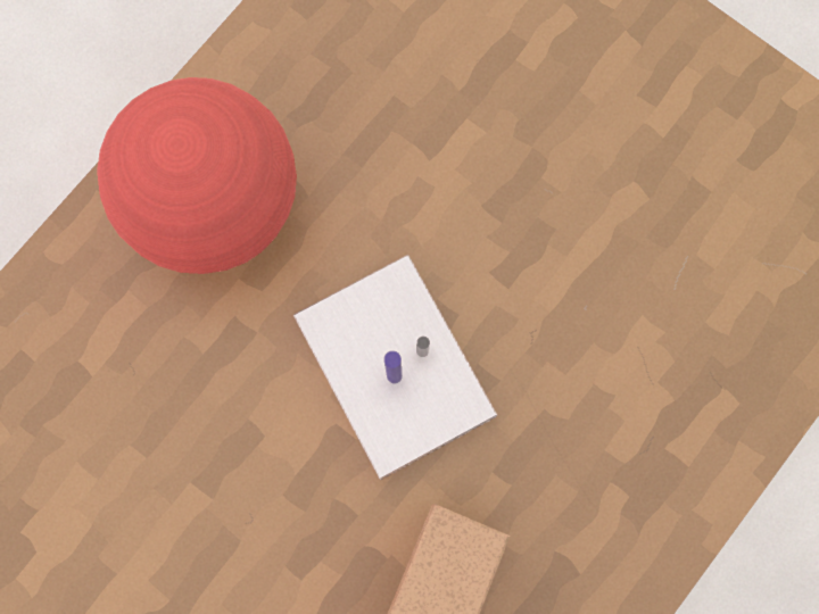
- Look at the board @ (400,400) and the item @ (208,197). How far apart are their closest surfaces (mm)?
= 25
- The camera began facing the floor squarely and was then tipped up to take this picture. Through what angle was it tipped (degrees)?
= 11
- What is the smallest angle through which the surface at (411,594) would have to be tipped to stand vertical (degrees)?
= 90
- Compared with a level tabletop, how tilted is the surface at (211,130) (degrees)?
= 22
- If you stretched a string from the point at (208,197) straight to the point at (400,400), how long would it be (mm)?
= 99
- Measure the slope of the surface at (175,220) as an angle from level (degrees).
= 41
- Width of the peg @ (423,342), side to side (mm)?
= 4
